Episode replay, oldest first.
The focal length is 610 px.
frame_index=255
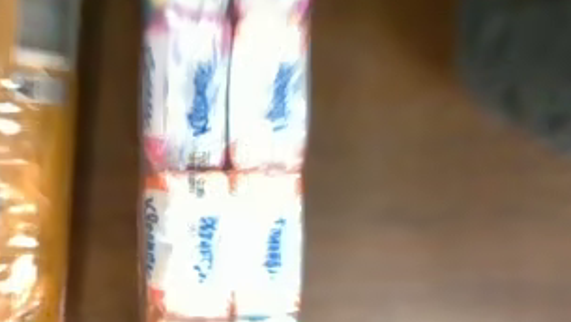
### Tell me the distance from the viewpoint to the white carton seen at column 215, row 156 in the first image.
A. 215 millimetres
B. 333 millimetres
A

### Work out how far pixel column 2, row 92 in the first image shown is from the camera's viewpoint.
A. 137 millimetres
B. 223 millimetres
B

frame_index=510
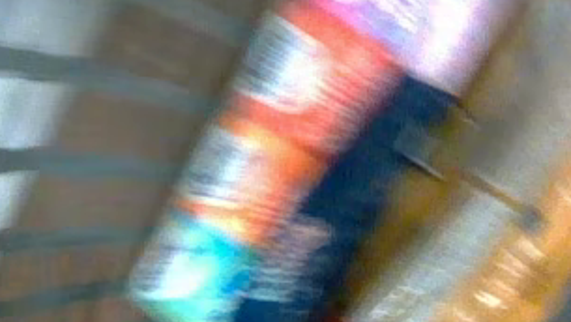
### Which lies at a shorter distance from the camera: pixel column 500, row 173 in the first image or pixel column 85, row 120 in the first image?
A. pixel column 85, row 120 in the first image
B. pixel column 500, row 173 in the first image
A

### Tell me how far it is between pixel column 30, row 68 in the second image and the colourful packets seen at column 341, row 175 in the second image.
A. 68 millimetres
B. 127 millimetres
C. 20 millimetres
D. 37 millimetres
B

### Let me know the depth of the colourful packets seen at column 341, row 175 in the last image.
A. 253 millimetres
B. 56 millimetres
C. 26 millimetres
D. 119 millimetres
A

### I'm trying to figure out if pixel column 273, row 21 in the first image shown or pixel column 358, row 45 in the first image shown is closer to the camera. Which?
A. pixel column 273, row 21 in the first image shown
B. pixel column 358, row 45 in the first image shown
A

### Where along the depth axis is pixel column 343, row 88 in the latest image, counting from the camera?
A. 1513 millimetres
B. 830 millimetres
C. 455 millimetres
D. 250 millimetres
D

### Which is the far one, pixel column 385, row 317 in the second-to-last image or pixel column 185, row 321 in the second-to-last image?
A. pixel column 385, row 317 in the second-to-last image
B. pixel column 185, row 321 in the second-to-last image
A

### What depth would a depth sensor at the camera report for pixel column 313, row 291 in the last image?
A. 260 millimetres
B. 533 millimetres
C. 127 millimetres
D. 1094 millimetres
A

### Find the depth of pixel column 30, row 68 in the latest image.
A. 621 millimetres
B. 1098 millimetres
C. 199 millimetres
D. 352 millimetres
C

